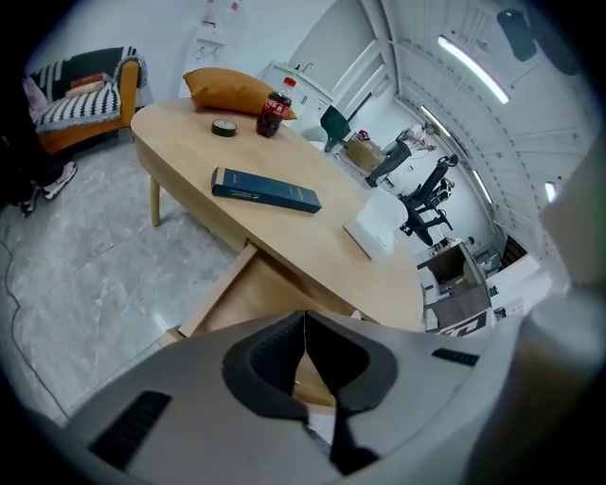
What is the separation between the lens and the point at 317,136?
115.2 cm

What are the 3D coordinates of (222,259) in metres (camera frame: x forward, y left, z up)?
(0.546, 0.331, -0.067)

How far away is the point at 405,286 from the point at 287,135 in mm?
578

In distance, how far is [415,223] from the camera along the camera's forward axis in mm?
1254

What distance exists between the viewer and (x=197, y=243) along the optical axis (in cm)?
51.4

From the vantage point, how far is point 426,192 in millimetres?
1158

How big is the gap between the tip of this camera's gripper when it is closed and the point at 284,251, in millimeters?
89

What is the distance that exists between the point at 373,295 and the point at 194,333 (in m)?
0.274

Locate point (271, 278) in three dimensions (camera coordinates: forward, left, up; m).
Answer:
(0.263, 0.060, -0.067)

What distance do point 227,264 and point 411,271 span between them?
676 mm

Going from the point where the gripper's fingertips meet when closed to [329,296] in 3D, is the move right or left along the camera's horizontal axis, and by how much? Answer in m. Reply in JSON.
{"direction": "right", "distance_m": 0.029}

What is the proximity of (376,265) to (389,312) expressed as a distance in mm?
99

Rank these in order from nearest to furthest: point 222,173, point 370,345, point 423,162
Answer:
point 370,345 < point 222,173 < point 423,162

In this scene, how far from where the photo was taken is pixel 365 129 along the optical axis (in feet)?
11.291

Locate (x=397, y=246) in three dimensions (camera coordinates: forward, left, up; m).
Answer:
(0.416, -0.306, -0.013)

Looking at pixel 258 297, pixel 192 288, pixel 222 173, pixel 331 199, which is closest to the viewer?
pixel 222 173

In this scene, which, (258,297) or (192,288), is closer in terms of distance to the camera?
(258,297)

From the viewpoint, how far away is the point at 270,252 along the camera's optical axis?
0.181m

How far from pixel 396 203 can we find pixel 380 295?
0.585 feet

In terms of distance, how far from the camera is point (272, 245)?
176mm

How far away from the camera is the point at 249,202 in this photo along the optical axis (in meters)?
0.190

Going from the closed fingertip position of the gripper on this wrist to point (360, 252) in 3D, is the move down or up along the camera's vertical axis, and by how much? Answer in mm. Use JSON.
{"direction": "up", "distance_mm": 34}

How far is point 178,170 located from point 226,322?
9.37 inches

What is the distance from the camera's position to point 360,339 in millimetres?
62

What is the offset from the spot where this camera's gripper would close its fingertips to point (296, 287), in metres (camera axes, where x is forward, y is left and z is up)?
(0.171, 0.020, -0.037)

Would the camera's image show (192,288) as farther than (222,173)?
Yes

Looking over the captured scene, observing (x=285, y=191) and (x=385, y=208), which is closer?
(x=285, y=191)
